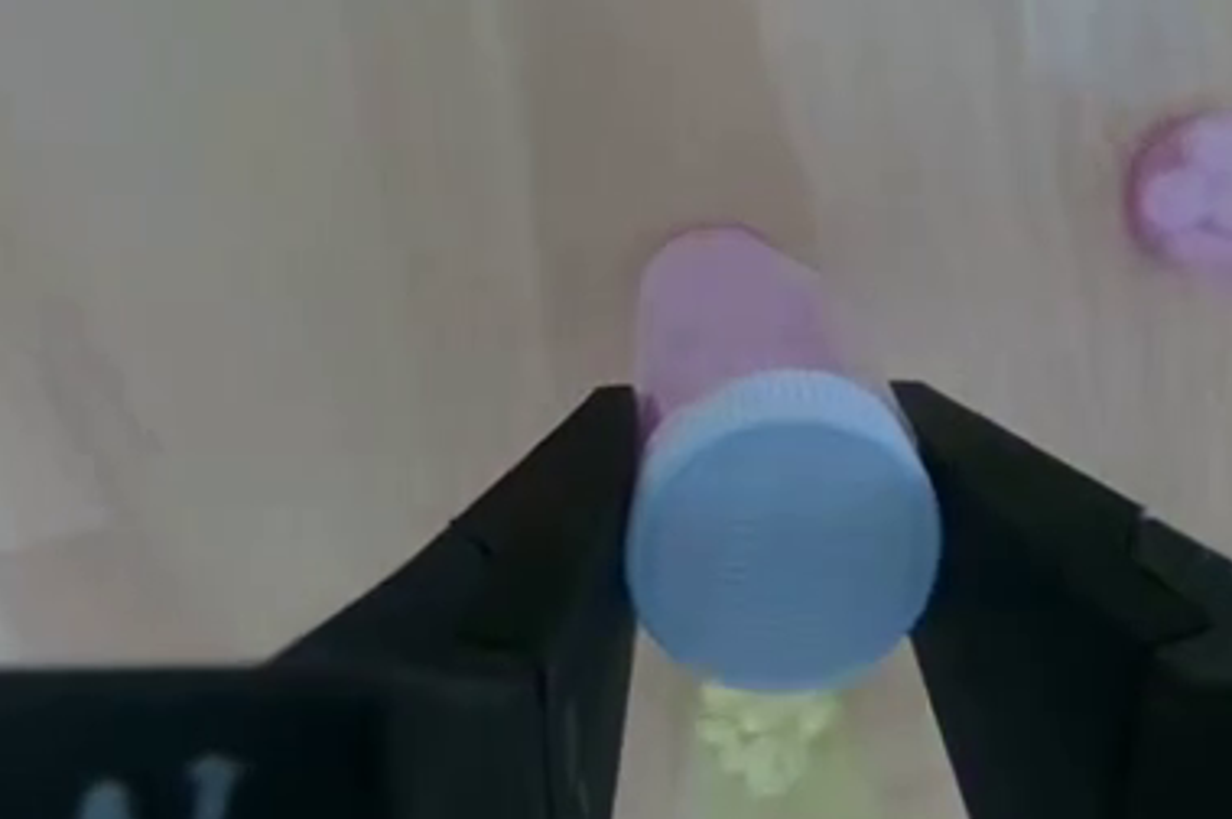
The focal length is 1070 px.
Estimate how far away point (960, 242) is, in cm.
14.9
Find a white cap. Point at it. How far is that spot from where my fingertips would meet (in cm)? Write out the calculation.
Where the fingertips would meet: at (771, 445), depth ≈ 10.9 cm
White cap: at (785, 515), depth ≈ 8.5 cm
Ahead = object depth − fingertip depth = 8.5 − 10.9 = -2.4 cm
Right of the fingertips ≈ -0.1 cm
Down from the fingertips ≈ 0.1 cm
Distance = √(ahead² + right² + down²) = √((-2.4)² + (-0.1)² + 0.1²) = 2.4 cm
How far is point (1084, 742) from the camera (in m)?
0.068
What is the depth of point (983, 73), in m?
0.145
